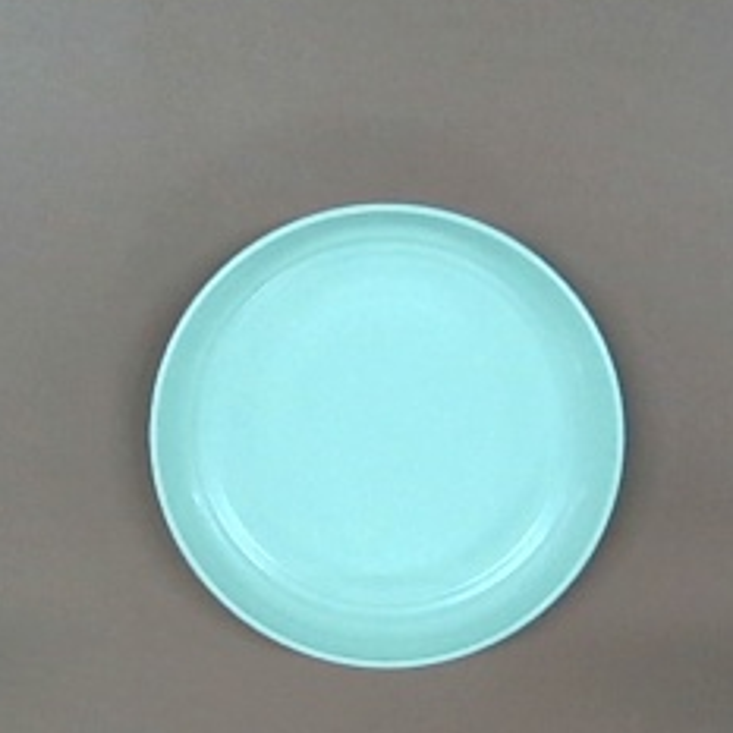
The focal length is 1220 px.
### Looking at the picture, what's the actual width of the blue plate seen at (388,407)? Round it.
I'd say 20 centimetres.

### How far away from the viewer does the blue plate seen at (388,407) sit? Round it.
Looks like 53 centimetres.

